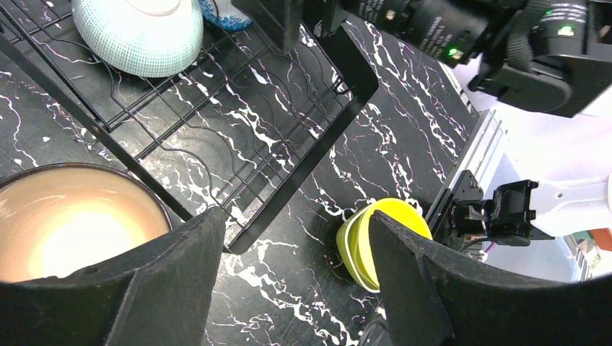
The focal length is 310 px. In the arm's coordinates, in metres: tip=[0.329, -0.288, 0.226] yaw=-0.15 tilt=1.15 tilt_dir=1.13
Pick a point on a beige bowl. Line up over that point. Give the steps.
Beige bowl: pixel (81, 213)
Spot straight below the gripper: (190, 224)
Error right in the picture ≈ -0.092 m
Error up in the picture ≈ 0.005 m
Picture right, in the arm's axes = (cos(yaw), sin(yaw)) = (cos(-0.15), sin(-0.15)) = (0.989, -0.149)
Picture up, in the arm's axes = (-sin(yaw), cos(yaw)) = (0.149, 0.989)
Move = error right × picture right + error up × picture up = -0.092 × (0.989, -0.149) + 0.005 × (0.149, 0.989) = (-0.090, 0.019) m
Goal = tip + move = (0.329, -0.288) + (-0.090, 0.019) = (0.239, -0.269) m
Distance to move = √((-0.090)² + 0.019²) = 0.092 m
Already lined up (within 0.02 m)? 0.092 ≥ 0.02, so no
